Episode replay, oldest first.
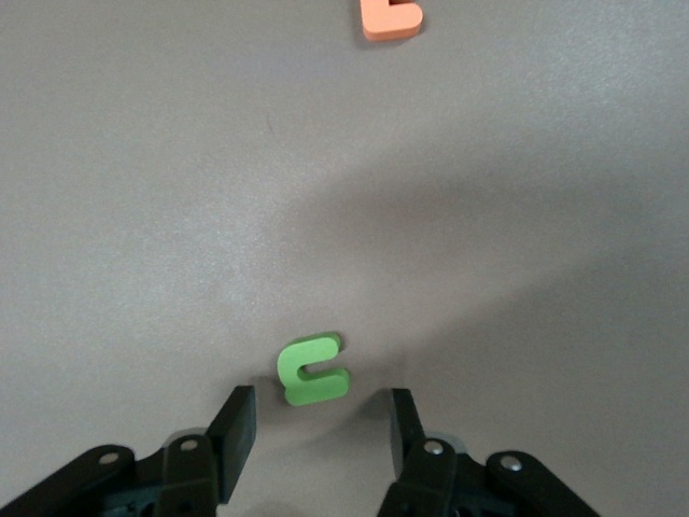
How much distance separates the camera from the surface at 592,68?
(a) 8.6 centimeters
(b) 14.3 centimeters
b
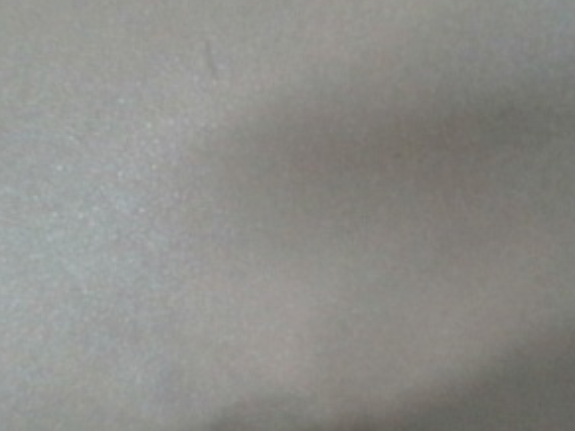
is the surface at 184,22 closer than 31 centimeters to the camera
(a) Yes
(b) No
a
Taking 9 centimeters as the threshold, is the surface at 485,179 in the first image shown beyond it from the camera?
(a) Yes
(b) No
a
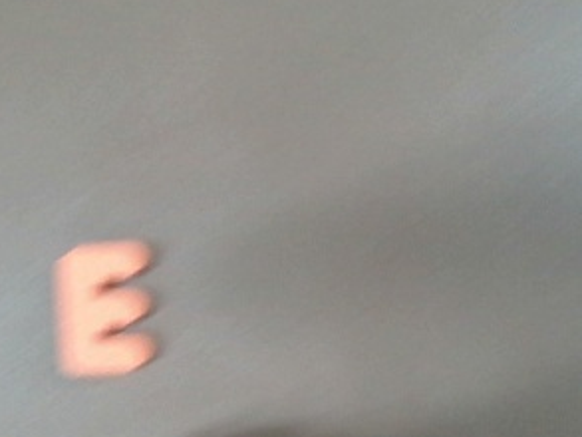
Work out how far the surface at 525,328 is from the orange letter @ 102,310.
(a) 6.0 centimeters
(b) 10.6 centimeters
b
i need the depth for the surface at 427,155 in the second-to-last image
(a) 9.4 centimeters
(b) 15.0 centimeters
b
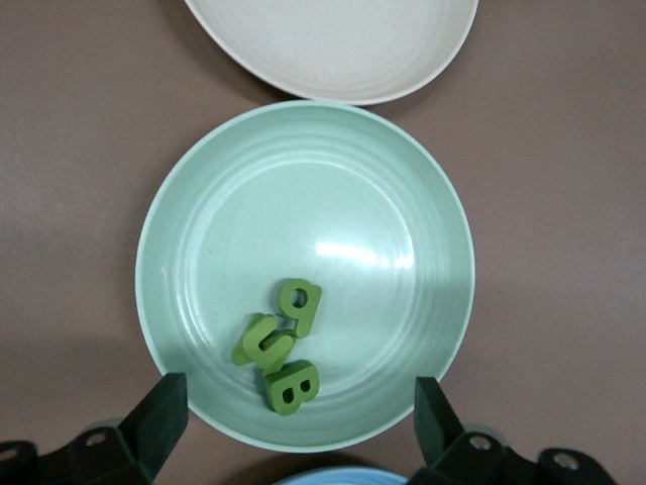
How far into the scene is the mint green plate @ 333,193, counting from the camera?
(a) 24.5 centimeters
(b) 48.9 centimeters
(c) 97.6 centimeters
a
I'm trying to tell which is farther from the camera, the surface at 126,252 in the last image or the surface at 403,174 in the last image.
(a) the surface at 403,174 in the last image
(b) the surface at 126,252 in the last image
a
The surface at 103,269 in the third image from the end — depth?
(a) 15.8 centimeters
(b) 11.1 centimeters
a
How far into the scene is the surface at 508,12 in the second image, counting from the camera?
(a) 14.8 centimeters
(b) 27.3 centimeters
a
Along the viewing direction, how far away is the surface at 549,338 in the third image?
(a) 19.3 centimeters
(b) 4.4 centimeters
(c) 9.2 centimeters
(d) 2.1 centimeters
a
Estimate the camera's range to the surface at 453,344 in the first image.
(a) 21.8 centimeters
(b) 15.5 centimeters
b
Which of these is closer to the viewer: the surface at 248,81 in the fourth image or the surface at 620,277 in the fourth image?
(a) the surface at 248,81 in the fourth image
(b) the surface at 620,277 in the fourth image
a
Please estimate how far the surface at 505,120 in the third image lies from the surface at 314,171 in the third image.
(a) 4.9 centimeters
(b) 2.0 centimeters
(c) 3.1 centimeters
a
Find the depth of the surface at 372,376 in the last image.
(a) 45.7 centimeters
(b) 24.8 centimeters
b
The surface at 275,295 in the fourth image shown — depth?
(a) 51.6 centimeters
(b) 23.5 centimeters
b
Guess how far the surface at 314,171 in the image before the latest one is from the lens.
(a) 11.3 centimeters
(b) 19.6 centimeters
b
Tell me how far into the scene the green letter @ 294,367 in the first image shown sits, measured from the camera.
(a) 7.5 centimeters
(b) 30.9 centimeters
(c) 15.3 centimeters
c
